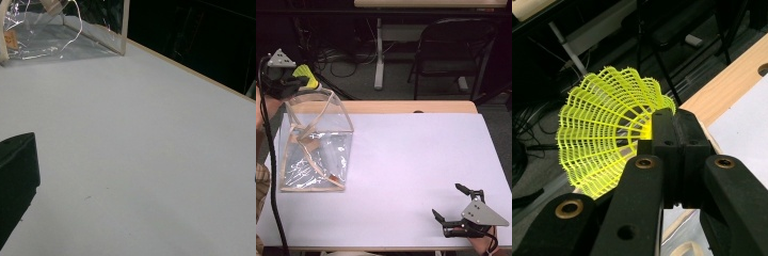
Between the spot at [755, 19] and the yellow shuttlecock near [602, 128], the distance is 163.0cm.
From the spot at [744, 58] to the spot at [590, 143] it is 49.9cm.
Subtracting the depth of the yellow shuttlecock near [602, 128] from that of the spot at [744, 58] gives 36.4cm.
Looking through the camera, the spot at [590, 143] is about 17.1cm away.
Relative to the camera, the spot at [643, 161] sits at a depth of 7.8cm.
